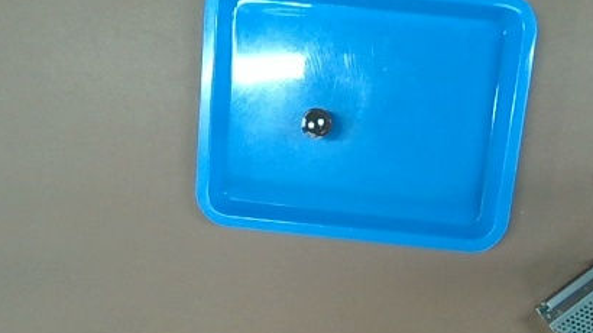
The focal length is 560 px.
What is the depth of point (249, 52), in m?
0.594
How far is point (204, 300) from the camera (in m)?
0.650
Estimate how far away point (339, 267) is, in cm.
63.7
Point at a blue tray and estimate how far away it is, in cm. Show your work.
Position in the image: (415, 70)
Edge pixels: (201, 92), (523, 125)
Size in the image = sqrt((523 - 201)^2 + (125 - 92)^2) = 324 px
Physical size: about 33.3 cm
Depth = focal length * physical size / size in the image = 560 * 33.3 / 324 = 57.6 cm
